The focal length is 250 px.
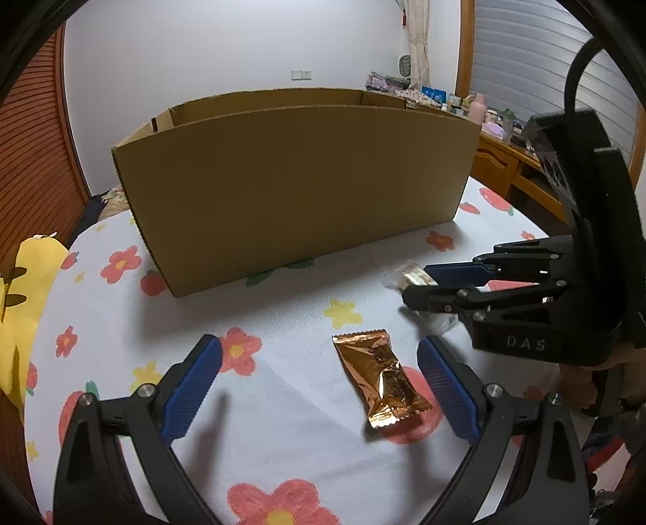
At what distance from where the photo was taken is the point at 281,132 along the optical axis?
122 millimetres

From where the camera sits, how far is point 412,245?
0.741 feet

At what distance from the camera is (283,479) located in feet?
0.29

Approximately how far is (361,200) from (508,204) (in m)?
0.32

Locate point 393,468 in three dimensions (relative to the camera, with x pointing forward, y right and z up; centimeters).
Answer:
(9.3, 3.7, -10.4)

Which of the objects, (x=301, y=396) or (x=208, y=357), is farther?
(x=301, y=396)

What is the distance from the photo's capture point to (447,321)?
0.16m

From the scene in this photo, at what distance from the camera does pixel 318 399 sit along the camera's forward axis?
0.407 feet

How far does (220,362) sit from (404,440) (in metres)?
0.11

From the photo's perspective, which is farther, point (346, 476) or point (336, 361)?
point (336, 361)

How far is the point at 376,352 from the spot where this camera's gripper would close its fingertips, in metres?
0.04

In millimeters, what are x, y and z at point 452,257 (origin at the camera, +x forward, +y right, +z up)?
(216, 127, 10)

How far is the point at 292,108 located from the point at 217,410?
6.76 inches

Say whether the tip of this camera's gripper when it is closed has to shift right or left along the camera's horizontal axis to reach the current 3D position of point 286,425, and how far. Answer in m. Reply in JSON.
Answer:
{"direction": "left", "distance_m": 0.018}

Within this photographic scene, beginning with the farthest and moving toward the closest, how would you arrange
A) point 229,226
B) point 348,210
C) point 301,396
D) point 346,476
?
point 348,210 > point 229,226 > point 301,396 > point 346,476

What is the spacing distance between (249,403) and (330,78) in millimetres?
2267

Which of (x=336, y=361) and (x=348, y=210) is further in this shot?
(x=348, y=210)

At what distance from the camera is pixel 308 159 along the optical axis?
0.14 m

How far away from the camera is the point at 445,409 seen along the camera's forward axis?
0.08 metres

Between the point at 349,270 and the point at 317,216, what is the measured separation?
0.05 m

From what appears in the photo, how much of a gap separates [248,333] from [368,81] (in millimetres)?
2377

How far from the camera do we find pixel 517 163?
0.89 meters

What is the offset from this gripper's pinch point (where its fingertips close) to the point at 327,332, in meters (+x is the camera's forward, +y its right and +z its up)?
(0.026, 0.004, -0.007)

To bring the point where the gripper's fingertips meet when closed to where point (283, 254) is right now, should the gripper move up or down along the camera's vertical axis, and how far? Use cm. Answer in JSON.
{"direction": "up", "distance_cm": 4.5}

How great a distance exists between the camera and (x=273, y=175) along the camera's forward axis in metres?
0.14

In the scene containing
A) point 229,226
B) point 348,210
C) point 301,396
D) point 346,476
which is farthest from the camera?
point 348,210

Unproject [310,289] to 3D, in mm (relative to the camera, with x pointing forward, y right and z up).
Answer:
(183, -8, -16)
